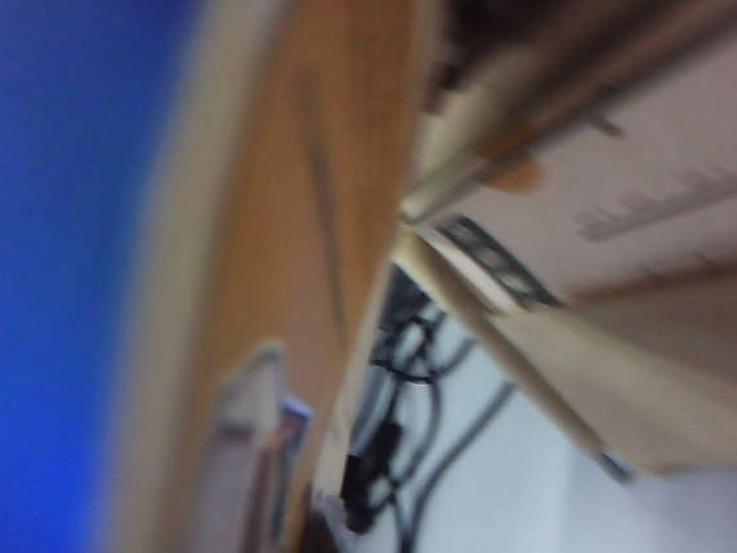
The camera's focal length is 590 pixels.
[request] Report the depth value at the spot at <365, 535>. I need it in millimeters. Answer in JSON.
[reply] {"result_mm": 376}
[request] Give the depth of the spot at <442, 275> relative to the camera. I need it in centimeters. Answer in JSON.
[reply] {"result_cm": 20.3}
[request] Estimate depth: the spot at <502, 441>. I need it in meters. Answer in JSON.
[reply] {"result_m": 0.295}
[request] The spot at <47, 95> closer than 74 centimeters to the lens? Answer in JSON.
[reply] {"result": true}
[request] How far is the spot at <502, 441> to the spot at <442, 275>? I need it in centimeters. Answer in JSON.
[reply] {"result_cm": 13.0}
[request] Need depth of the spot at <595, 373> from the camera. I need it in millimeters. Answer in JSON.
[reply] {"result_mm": 184}
